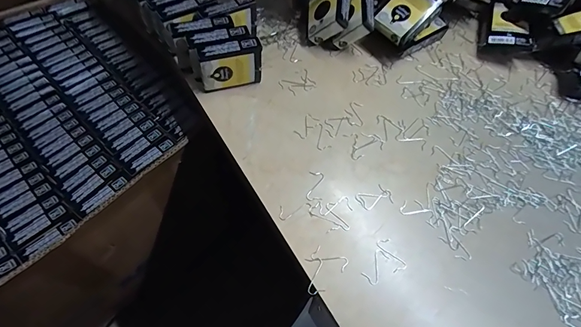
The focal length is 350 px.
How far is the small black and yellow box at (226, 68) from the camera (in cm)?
41.2
